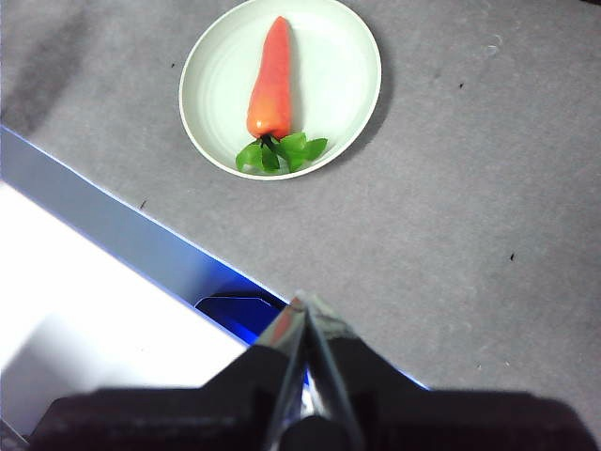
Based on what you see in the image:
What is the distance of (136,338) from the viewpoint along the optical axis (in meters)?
0.387

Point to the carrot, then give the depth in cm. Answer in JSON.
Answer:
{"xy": [269, 80], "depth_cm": 39.9}

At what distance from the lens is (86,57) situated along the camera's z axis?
1.578ft

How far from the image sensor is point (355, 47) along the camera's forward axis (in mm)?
413

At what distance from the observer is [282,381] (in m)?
0.084

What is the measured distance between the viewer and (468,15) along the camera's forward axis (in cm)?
41.1

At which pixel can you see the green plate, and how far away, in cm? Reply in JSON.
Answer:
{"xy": [329, 85], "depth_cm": 42.0}

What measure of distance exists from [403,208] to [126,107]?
1.019 ft

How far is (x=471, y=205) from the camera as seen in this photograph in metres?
0.366

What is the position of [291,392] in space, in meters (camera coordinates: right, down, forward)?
(-0.004, 0.040, 0.100)

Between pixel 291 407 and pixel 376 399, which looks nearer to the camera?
pixel 376 399

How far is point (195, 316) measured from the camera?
38.7cm

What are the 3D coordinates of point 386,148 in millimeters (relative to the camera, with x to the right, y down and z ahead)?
(73, -70, 394)

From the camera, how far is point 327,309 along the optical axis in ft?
0.392

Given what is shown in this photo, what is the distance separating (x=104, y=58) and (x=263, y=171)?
24.3 cm

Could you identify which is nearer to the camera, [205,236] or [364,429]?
[364,429]

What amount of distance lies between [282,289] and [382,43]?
0.856ft

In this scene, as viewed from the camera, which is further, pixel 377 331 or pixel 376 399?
pixel 377 331

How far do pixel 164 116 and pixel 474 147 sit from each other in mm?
309
